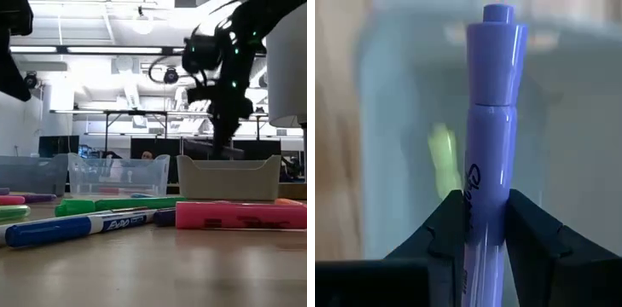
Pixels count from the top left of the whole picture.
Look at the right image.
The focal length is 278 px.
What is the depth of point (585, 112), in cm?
16.9
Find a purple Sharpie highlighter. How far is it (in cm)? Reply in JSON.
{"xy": [488, 120], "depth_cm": 8.7}
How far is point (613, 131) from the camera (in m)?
0.15
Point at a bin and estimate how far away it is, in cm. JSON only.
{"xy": [583, 153], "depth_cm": 17.4}
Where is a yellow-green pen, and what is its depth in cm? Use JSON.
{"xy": [442, 148], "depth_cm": 17.4}
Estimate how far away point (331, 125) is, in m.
0.17
